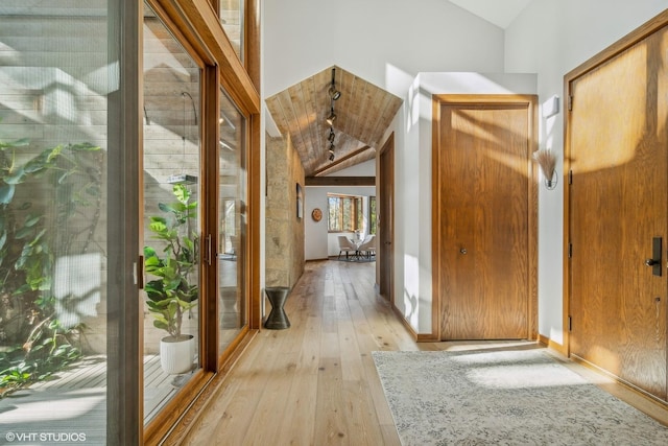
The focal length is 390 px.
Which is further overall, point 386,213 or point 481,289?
point 386,213

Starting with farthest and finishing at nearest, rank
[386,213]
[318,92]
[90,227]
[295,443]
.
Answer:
[386,213] > [318,92] > [295,443] > [90,227]

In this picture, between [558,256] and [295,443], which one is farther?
[558,256]

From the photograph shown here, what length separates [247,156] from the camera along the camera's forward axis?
3834mm

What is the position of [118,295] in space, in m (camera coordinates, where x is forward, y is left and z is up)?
(1.38, 0.77, -0.26)

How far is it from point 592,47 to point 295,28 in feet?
9.28

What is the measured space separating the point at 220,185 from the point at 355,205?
11238 mm

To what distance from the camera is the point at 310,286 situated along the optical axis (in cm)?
688

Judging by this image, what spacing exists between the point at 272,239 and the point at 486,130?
3364mm

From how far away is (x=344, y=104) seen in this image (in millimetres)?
5430

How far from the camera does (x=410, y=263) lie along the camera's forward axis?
3848mm

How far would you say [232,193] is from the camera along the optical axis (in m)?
3.23

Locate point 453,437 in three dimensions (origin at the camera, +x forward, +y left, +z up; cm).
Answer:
(192, -60, -107)

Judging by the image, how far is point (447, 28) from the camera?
4246 mm

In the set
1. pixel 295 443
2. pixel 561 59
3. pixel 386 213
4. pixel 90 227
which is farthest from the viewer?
pixel 386 213

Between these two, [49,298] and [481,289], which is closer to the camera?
[49,298]

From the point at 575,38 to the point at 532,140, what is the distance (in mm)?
860

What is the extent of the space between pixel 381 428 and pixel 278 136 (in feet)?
14.7

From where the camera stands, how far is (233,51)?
2.81 meters

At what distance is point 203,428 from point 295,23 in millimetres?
3945

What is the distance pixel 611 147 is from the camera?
106 inches

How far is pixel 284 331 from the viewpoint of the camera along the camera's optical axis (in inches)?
153

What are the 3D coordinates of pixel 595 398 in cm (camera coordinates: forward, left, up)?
(236, -160, -107)
